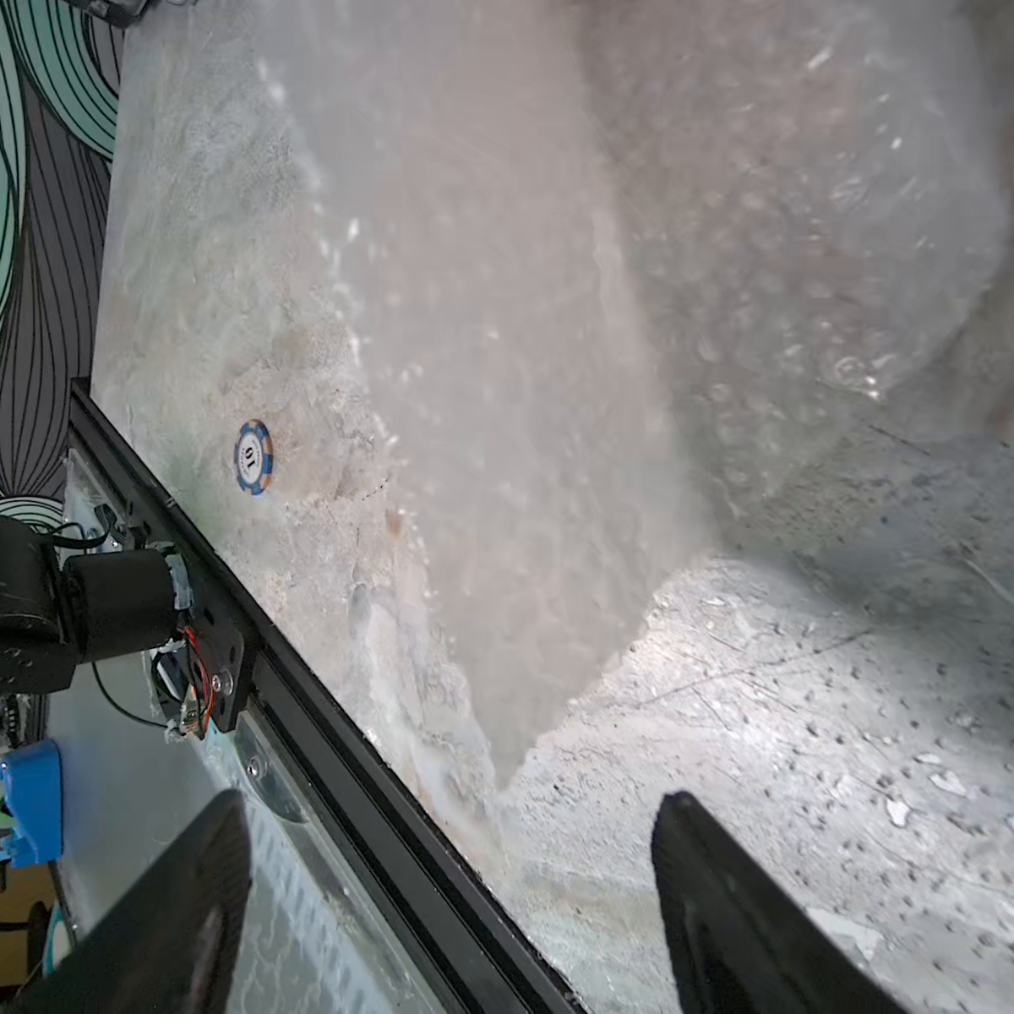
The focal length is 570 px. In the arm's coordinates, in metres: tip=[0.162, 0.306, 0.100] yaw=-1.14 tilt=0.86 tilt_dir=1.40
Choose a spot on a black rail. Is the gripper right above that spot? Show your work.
Black rail: pixel (322, 693)
Spot straight below the gripper: (680, 684)
Gap right in the image ≈ -0.175 m
Gap up in the image ≈ -0.045 m
Image right, in the arm's axes = (cos(yaw), sin(yaw)) = (cos(-1.14), sin(-1.14)) = (0.418, -0.909)
Image up, in the arm's axes = (-sin(yaw), cos(yaw)) = (0.909, 0.418)
Move = gap right × image right + gap up × image up = -0.175 × (0.418, -0.909) + (-0.045) × (0.909, 0.418) = (-0.114, 0.140) m
New position = tip + move = (0.162, 0.306) + (-0.114, 0.140) = (0.048, 0.446) m
Length of the move = √((-0.114)² + 0.140²) = 0.181 m
Lined up (within 0.02 m)? 0.181 ≥ 0.02, so no
